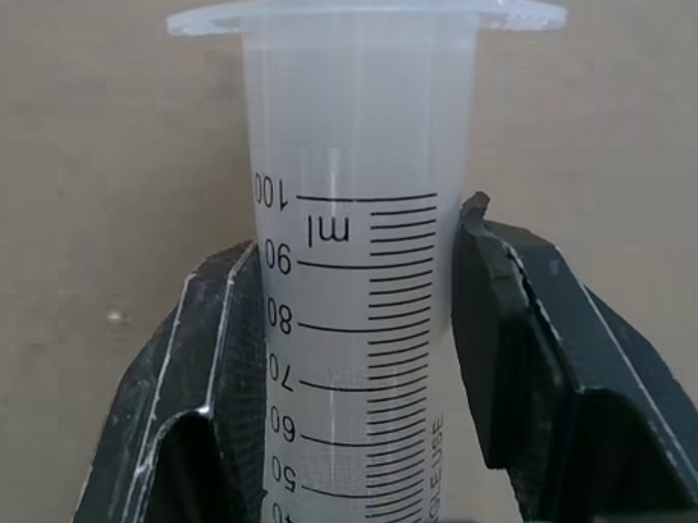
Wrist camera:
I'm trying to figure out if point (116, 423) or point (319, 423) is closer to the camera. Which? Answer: Point (116, 423).
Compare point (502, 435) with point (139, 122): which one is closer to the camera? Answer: Point (502, 435).
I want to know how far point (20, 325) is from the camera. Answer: 11.4 centimeters.
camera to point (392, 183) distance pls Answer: 8.2 centimeters.
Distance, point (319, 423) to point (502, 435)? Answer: 3.0 centimeters.
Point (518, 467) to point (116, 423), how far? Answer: 4.8 centimeters.
